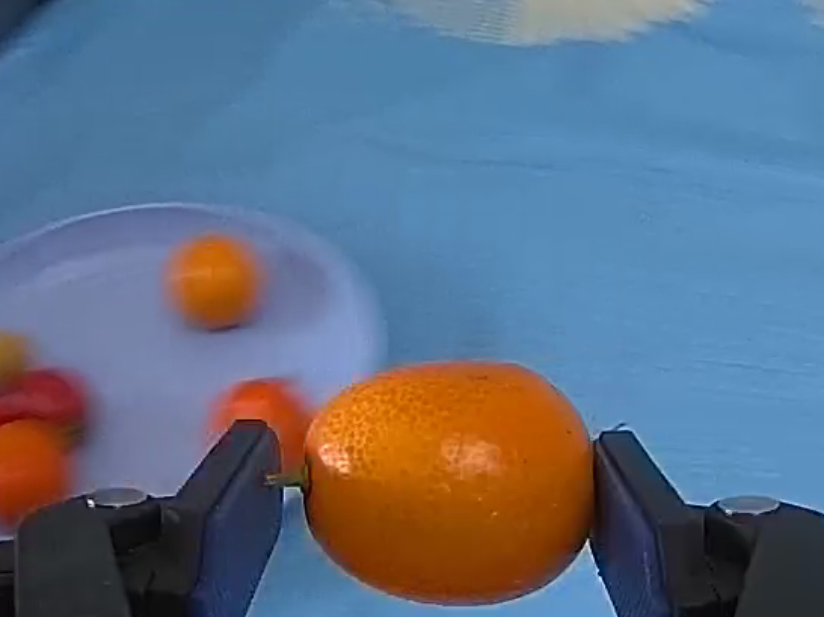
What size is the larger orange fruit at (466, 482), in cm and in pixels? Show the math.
Actual size ≈ 3.2 cm
Edge pixels: (307, 482), (592, 482)
Size in the image = 592 - 307 = 285 px
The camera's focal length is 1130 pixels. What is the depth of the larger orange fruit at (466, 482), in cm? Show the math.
Distance = focal length * actual size / size in the image = 1130 * 3.2 / 285 = 12.7 cm
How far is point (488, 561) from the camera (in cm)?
11.8
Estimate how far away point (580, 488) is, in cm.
12.2
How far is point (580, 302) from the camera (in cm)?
46.3
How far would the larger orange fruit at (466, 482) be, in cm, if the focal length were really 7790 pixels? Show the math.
Distance = focal length * actual size / size in the image = 7790 * 3.2 / 285 = 87.5 cm
